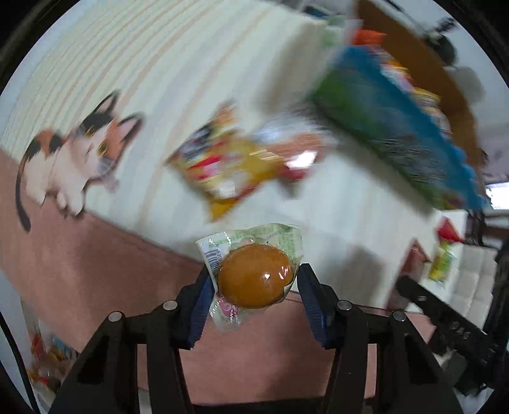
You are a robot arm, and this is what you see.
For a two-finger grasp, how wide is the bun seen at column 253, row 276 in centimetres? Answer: Probably around 3.6 cm.
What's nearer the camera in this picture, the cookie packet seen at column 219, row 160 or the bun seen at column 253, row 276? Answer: The bun is the nearer one.
